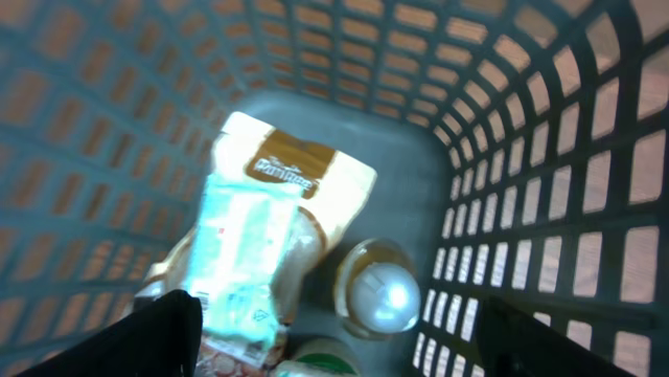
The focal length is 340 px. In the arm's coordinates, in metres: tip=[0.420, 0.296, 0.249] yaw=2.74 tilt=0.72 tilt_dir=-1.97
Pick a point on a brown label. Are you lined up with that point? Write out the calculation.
Brown label: at (298, 172)
Going straight down, the gripper lands at: (333, 289)
Offset right in the picture ≈ -0.032 m
Offset up in the picture ≈ 0.101 m
Picture right, in the arm's axes = (cos(yaw), sin(yaw)) = (cos(2.74), sin(2.74)) = (-0.920, 0.391)
Picture up, in the arm's axes = (-sin(yaw), cos(yaw)) = (-0.391, -0.920)
Move = offset right · picture right + offset up · picture up = -0.032 · (-0.920, 0.391) + 0.101 · (-0.391, -0.920) = (-0.010, -0.105) m
Goal = tip + move = (0.420, 0.296) + (-0.010, -0.105) = (0.410, 0.191) m
Distance to move = √((-0.010)² + (-0.105)²) = 0.105 m
Lined up (within 0.02 m)? 0.105 ≥ 0.02, so no
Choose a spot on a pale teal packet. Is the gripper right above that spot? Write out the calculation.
Pale teal packet: at (246, 261)
Going straight down, the gripper lands at: (333, 289)
Offset right in the picture ≈ -0.067 m
Offset up in the picture ≈ 0.022 m
Picture right, in the arm's axes = (cos(yaw), sin(yaw)) = (cos(2.74), sin(2.74)) = (-0.920, 0.391)
Picture up, in the arm's axes = (-sin(yaw), cos(yaw)) = (-0.391, -0.920)
Move = offset right · picture right + offset up · picture up = -0.067 · (-0.920, 0.391) + 0.022 · (-0.391, -0.920) = (0.053, -0.046) m
Goal = tip + move = (0.420, 0.296) + (0.053, -0.046) = (0.473, 0.250) m
Distance to move = √(0.053² + (-0.046)²) = 0.070 m
Lined up (within 0.02 m)? 0.070 ≥ 0.02, so no
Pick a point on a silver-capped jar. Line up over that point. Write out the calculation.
Silver-capped jar: at (382, 293)
Going straight down, the gripper lands at: (333, 289)
Offset right in the picture ≈ 0.022 m
Offset up in the picture ≈ 0.003 m
Picture right, in the arm's axes = (cos(yaw), sin(yaw)) = (cos(2.74), sin(2.74)) = (-0.920, 0.391)
Picture up, in the arm's axes = (-sin(yaw), cos(yaw)) = (-0.391, -0.920)
Move = offset right · picture right + offset up · picture up = 0.022 · (-0.920, 0.391) + 0.003 · (-0.391, -0.920) = (-0.021, 0.006) m
Goal = tip + move = (0.420, 0.296) + (-0.021, 0.006) = (0.399, 0.302) m
Distance to move = √((-0.021)² + 0.006²) = 0.022 m
Already lined up (within 0.02 m)? 0.022 ≥ 0.02, so no
